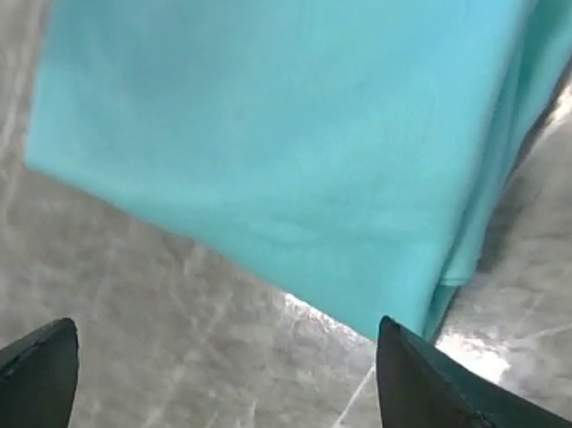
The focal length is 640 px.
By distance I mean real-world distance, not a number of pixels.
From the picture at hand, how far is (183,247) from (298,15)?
0.418 feet

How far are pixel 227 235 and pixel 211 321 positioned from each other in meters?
0.064

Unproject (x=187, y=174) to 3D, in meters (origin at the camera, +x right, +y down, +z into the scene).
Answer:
(-0.043, -0.017, 0.277)

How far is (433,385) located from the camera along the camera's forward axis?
10.2 cm

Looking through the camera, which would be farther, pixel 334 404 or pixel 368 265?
pixel 334 404

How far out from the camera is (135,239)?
33.9 centimetres

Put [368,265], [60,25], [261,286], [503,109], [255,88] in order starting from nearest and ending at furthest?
1. [503,109]
2. [368,265]
3. [255,88]
4. [261,286]
5. [60,25]

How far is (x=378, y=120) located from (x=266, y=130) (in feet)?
0.161

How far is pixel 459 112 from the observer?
21.5 cm

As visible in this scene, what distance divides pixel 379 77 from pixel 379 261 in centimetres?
6.7

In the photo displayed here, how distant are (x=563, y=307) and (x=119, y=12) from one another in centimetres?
24.1

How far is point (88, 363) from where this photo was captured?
364mm

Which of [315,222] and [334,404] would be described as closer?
[315,222]

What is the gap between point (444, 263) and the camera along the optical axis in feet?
0.739

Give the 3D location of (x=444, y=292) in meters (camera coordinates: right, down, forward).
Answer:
(0.058, 0.029, 0.237)

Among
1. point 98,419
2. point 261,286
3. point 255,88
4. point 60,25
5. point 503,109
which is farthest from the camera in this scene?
point 98,419

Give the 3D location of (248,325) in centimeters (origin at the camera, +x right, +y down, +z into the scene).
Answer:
(-1.8, 5.3, 29.8)

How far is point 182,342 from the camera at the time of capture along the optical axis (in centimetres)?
32.2

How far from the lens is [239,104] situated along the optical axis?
270 millimetres

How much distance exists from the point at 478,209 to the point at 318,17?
0.315ft

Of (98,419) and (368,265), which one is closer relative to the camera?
(368,265)

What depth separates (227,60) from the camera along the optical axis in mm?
279

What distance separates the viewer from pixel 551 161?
22.6cm
